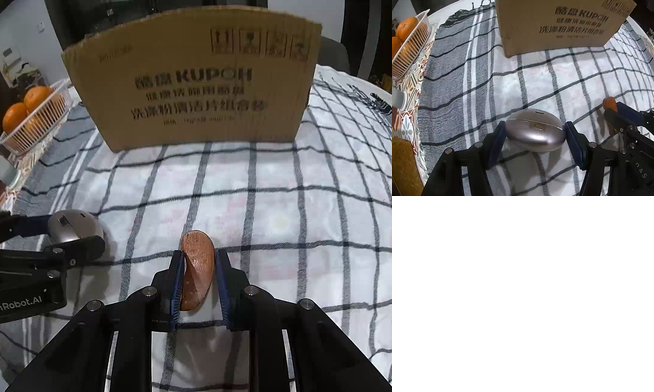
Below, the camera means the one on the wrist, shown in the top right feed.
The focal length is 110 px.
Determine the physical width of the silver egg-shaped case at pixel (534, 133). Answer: 5.9 cm
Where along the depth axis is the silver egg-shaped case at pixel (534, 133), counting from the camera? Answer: 9.4 cm
